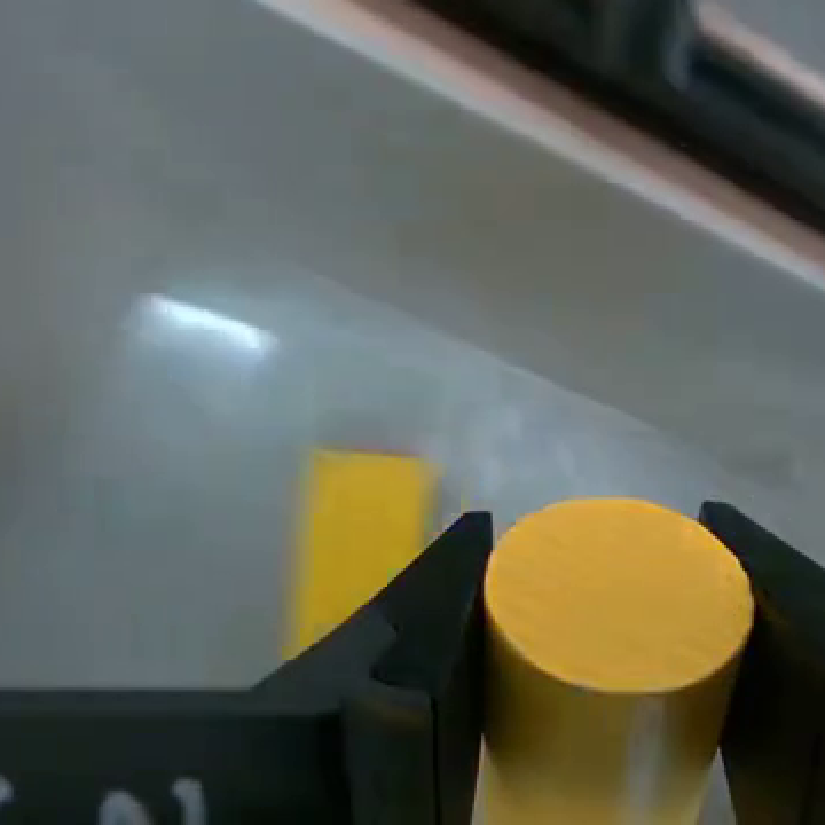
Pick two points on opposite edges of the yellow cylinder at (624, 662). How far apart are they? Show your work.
Actual size ≈ 2.4 cm
Edge pixels: (488, 658), (736, 666)
Apparent size = √((736 - 488)² + (666 - 658)²) = 248 px
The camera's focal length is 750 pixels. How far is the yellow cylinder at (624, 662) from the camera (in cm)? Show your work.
Distance = focal length · actual size / apparent size = 750 · 2.4 / 248 = 7.3 cm
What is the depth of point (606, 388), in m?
0.18
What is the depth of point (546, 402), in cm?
17.8
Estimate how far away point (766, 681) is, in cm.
7.4
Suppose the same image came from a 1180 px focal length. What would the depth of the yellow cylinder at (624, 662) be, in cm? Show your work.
Distance = focal length · actual size / apparent size = 1180 · 2.4 / 248 = 11.4 cm
